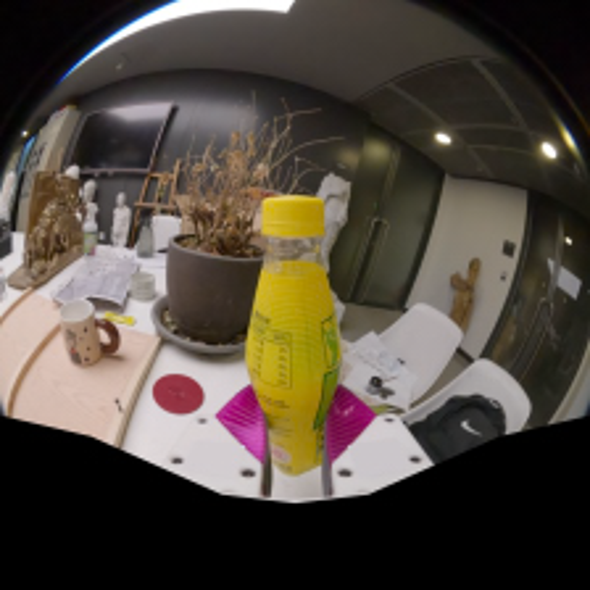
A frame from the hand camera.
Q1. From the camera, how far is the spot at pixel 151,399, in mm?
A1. The spot at pixel 151,399 sits about 288 mm away.

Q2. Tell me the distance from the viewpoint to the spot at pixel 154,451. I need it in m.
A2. Its depth is about 0.204 m.

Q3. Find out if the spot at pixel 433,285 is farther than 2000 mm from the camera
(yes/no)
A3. Yes.

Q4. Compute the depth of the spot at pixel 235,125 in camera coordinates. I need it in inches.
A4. Somewhere near 77.3 in.

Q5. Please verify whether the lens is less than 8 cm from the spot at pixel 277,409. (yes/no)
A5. No.

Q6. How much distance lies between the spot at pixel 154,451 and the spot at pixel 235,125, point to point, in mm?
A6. Approximately 2760 mm.

